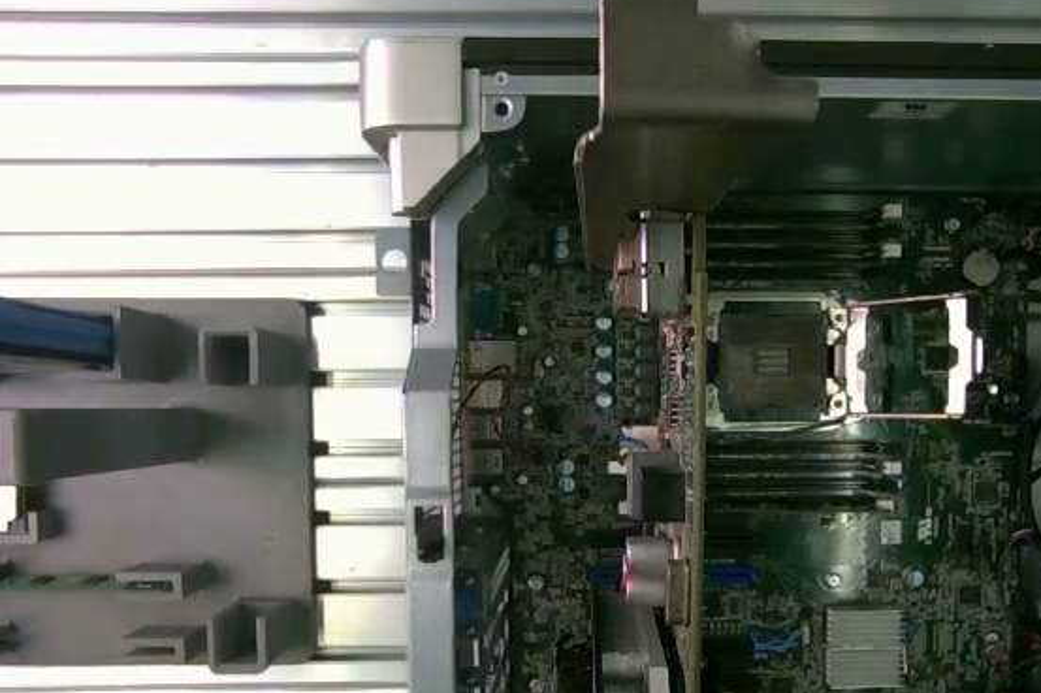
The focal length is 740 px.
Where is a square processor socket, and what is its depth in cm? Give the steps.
Location: (772, 373)
Opposite edges: (771, 313), (771, 420)
Span in pixels = 420 − 313 = 107 px
Physical span ≈ 5.8 cm
Depth = focal length × physical span ÷ span in pixels = 740 × 5.8 ÷ 107 = 40.1 cm
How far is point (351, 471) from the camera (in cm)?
42.3
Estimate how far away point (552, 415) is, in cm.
40.1
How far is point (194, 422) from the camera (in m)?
0.41
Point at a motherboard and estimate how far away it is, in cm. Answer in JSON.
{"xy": [863, 368], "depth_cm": 39.4}
